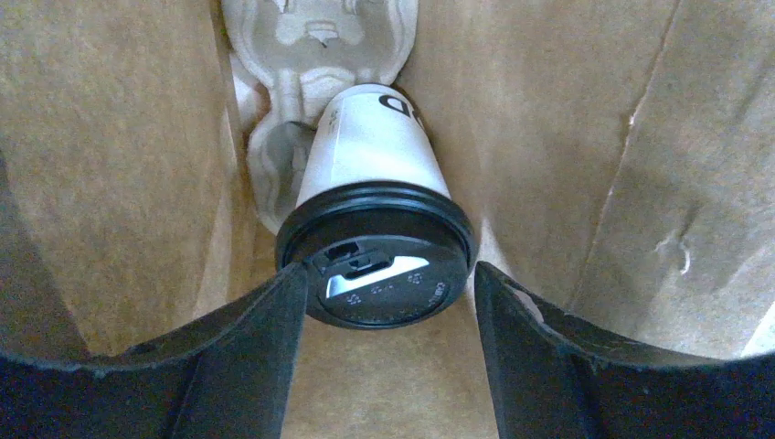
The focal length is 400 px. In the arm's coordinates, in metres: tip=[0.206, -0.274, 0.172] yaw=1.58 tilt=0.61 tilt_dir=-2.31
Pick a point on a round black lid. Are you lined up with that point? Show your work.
Round black lid: pixel (377, 235)
Spot straight below the gripper: (389, 269)
Error right in the picture ≈ -0.003 m
Error up in the picture ≈ 0.017 m
Picture right, in the arm's axes = (cos(yaw), sin(yaw)) = (cos(1.58), sin(1.58)) = (-0.009, 1.000)
Picture up, in the arm's axes = (-sin(yaw), cos(yaw)) = (-1.000, -0.009)
Move = error right * picture right + error up * picture up = -0.003 * (-0.009, 1.000) + 0.017 * (-1.000, -0.009) = (-0.017, -0.003) m
New position = tip + move = (0.206, -0.274) + (-0.017, -0.003) = (0.189, -0.277) m
Distance to move = sqrt((-0.017)^2 + (-0.003)^2) = 0.017 m
Lined up (within 0.02 m)? 0.017 < 0.02, so yes
